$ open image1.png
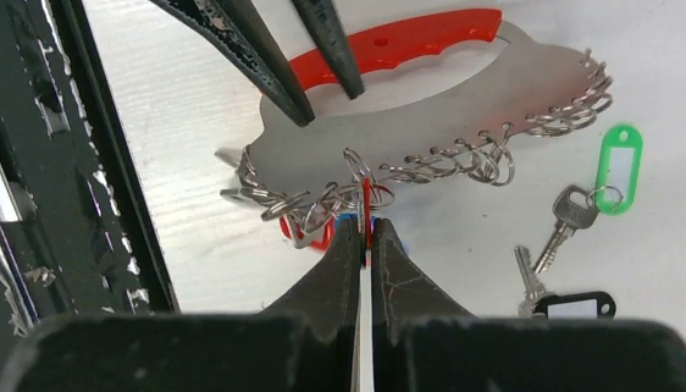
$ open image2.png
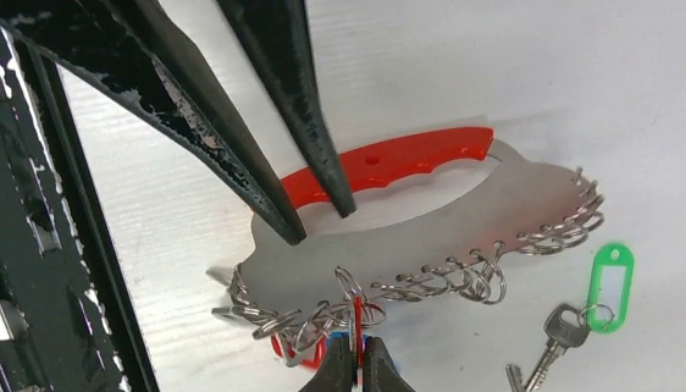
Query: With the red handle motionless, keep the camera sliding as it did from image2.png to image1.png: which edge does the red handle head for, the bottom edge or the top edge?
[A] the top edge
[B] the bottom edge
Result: A
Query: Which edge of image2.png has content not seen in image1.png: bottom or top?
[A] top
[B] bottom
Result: A
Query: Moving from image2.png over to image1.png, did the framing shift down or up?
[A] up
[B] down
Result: B
